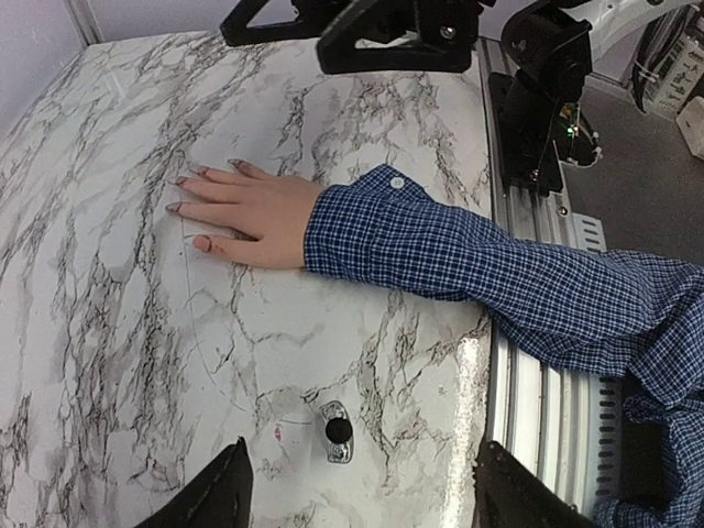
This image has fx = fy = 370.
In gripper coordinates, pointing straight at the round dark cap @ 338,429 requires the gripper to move down.
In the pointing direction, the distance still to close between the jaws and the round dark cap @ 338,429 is 8.1 centimeters.
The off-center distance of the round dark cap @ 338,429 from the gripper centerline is 1.3 centimeters left.
